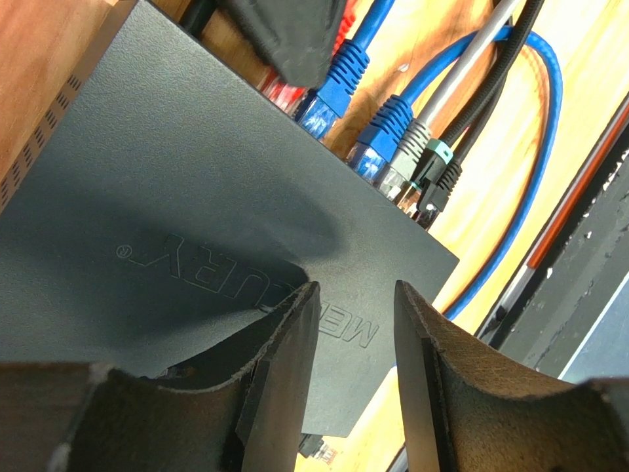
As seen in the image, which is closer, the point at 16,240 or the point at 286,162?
the point at 16,240

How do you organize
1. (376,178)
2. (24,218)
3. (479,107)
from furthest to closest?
(479,107) > (376,178) > (24,218)

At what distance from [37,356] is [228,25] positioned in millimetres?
105

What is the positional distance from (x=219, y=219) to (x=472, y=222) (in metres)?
0.153

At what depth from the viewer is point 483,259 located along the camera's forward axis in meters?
0.245

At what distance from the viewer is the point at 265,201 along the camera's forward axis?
127 mm

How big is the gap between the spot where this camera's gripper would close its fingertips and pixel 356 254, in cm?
1.5

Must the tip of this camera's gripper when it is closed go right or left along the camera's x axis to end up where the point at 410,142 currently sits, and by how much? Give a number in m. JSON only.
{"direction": "right", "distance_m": 0.023}

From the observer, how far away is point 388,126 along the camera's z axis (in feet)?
0.491

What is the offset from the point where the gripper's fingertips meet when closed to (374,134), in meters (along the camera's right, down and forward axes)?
(0.008, -0.057, 0.002)

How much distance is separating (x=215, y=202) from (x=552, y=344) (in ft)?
1.042

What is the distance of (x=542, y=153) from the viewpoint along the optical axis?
0.744 feet

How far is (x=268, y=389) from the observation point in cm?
7.5

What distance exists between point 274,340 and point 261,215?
0.152 feet

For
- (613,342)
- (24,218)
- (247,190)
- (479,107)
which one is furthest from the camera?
(613,342)

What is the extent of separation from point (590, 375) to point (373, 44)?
41.5cm

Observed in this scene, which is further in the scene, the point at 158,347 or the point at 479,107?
the point at 479,107

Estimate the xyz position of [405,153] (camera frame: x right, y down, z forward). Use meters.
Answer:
(0.034, -0.031, 0.155)

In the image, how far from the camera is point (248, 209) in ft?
0.411

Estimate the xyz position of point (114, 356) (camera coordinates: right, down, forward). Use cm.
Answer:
(-5.5, 3.4, 12.3)

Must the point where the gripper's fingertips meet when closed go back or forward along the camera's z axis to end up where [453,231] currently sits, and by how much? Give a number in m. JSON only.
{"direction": "forward", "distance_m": 0.074}

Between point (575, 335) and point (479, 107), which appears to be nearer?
point (479, 107)

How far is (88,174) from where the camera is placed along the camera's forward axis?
0.102 meters

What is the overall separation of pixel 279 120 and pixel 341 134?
0.171 feet

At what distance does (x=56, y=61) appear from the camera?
0.386 ft

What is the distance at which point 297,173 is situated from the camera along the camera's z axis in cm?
12.8

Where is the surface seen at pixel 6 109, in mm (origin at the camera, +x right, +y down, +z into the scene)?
(-79, -33, 117)
